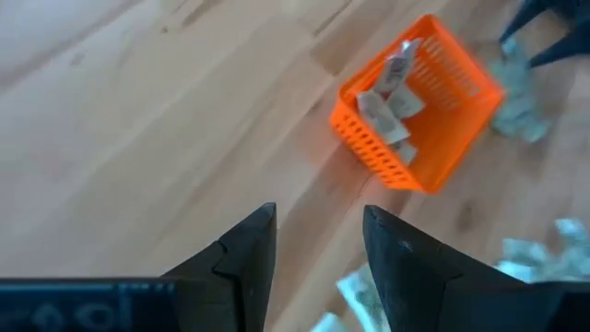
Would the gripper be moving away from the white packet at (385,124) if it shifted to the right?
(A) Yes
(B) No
B
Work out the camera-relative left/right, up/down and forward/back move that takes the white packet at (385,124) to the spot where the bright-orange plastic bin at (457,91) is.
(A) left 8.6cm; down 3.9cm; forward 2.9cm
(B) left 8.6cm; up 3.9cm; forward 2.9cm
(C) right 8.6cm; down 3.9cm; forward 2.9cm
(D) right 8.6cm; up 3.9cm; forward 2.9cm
D
